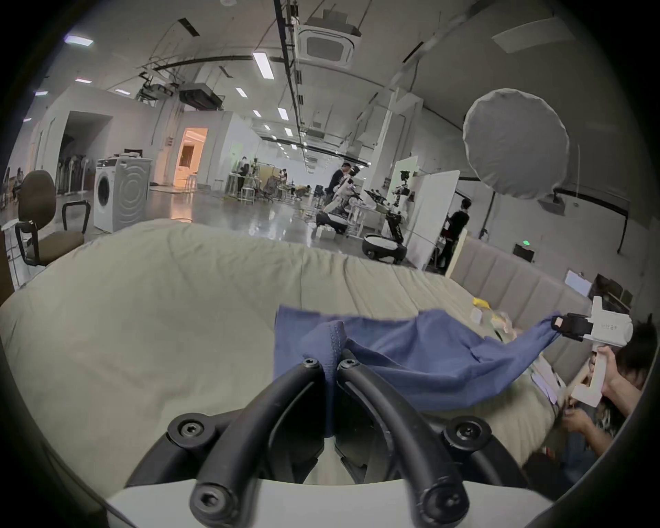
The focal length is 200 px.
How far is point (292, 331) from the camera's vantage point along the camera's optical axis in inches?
15.33

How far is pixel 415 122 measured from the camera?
474.1 cm

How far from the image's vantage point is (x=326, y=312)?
505mm

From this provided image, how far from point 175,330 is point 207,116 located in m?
7.829

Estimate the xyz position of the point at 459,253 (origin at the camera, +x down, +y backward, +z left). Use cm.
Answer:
(-8.4, -120.0, -91.9)

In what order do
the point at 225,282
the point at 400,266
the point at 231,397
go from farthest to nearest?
the point at 400,266
the point at 225,282
the point at 231,397

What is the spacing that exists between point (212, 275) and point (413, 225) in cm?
371.7

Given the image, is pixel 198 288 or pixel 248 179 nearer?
pixel 198 288

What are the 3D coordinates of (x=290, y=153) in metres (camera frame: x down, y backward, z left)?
(-4.117, -6.370, 1.447)

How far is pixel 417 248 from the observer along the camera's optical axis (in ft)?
10.559

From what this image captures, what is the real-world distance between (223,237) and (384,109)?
7.448 meters

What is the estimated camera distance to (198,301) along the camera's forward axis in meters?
0.384

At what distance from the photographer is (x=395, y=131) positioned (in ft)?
16.351

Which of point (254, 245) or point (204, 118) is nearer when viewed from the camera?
point (254, 245)

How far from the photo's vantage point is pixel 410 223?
366.9cm

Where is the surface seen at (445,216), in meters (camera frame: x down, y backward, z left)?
(-0.717, -2.519, -1.697)

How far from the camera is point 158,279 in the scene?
38.6 centimetres

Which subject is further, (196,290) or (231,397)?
(196,290)

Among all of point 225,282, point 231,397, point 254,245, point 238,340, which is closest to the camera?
point 231,397

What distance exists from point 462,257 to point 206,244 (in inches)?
58.74

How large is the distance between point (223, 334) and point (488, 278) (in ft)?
4.250

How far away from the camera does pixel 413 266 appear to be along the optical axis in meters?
3.186

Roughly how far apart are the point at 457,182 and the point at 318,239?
2464 millimetres
